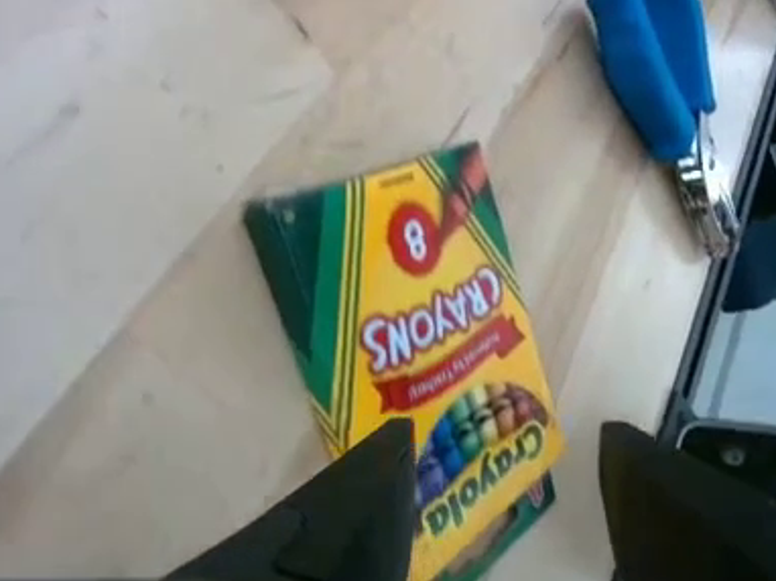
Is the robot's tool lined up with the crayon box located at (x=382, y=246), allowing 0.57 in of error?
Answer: no
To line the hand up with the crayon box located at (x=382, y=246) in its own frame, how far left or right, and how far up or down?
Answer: left by 1.0 in and up by 0.8 in
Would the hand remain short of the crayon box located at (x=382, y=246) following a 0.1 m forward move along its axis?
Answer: no
